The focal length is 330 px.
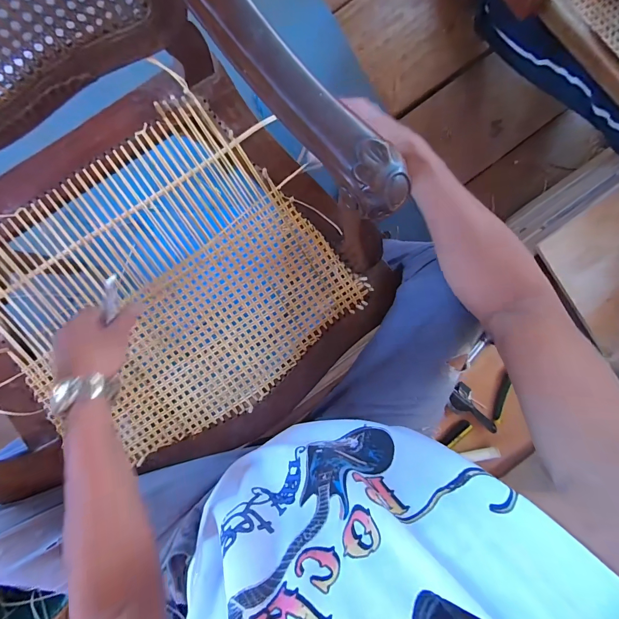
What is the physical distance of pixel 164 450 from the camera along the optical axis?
0.536 metres

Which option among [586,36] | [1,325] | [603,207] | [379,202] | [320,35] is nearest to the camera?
[379,202]

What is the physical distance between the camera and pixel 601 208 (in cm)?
66.5

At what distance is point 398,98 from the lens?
2.954ft

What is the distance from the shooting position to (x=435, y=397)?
1.557 feet

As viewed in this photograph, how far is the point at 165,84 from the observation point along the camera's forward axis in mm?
472

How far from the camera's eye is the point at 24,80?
0.343 m

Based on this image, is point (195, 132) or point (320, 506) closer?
point (320, 506)

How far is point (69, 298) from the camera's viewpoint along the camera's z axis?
1.626 ft

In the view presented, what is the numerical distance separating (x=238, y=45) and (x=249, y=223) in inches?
10.16

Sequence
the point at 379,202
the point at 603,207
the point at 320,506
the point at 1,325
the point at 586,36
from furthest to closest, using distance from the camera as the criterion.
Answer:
1. the point at 603,207
2. the point at 586,36
3. the point at 1,325
4. the point at 320,506
5. the point at 379,202

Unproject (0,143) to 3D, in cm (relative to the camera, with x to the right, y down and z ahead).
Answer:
(-36.5, -19.6, 38.7)

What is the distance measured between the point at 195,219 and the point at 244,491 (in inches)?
14.97

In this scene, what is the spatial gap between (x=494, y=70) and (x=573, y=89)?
25.5cm

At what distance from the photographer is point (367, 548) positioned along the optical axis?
0.783ft

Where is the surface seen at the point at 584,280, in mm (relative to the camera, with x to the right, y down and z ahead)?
(593, -63, 708)

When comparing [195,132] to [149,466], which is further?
[149,466]

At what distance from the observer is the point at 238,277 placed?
1.707ft

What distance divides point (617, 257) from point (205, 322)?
0.856 meters

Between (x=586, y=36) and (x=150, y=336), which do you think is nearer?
(x=150, y=336)

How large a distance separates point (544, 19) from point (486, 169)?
0.351 meters

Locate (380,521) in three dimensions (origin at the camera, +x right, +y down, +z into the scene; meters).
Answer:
(0.053, 0.157, 0.243)

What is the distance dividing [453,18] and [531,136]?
38.8cm
